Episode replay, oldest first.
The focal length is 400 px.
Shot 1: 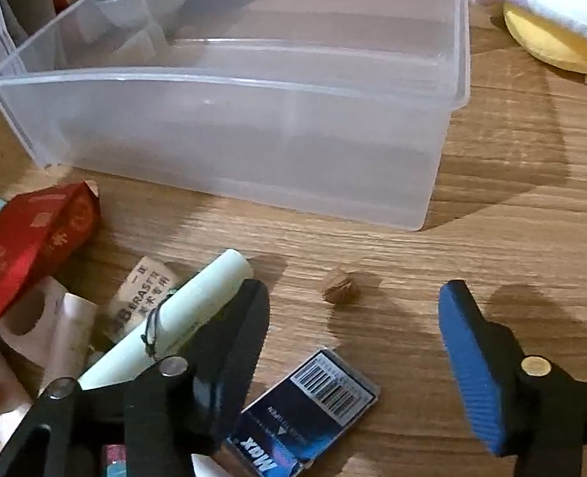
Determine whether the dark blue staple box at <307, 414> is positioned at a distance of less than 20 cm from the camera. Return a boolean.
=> True
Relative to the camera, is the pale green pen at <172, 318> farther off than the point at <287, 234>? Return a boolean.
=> False
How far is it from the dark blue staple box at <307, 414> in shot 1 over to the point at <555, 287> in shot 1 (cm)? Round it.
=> About 11 cm apart.
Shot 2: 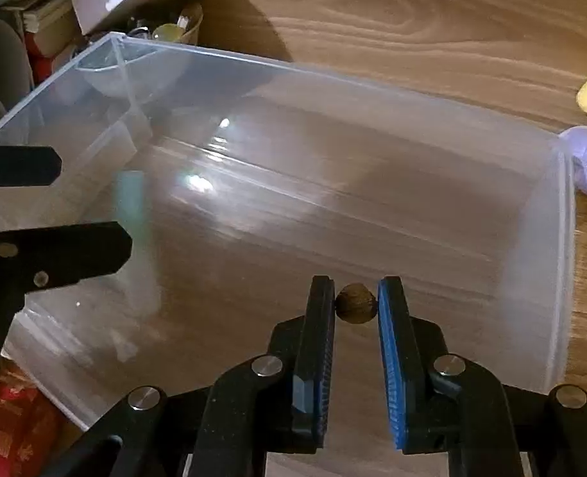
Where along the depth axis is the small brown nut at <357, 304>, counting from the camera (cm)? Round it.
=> Maybe 12 cm.
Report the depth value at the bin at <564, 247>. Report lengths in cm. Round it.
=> I'd say 10 cm.
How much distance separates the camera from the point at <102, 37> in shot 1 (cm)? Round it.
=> I'd estimate 25 cm.
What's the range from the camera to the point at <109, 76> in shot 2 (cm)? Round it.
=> Estimated at 21 cm.
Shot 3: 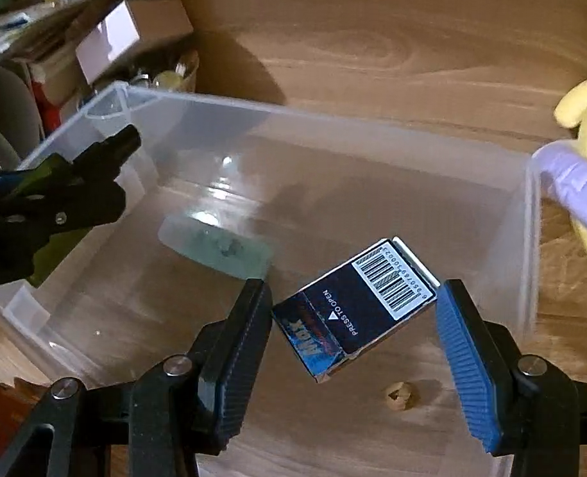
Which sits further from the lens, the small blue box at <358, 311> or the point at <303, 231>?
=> The point at <303, 231>.
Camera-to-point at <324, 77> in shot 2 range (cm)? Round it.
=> Roughly 16 cm.
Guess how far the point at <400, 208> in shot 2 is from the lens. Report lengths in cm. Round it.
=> Close to 20 cm.
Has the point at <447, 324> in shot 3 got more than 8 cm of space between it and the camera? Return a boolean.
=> True
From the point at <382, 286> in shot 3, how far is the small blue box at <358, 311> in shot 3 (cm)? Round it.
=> About 1 cm apart.
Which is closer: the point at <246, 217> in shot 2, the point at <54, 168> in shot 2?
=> the point at <54, 168> in shot 2
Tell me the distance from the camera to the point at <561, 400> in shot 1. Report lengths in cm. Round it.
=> The point at <561, 400> in shot 1 sits about 6 cm away.
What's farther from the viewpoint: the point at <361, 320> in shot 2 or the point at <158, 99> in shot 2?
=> My answer is the point at <158, 99> in shot 2.
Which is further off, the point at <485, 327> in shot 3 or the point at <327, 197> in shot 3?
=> Farther: the point at <327, 197> in shot 3
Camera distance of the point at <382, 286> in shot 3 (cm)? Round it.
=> It's 12 cm away.
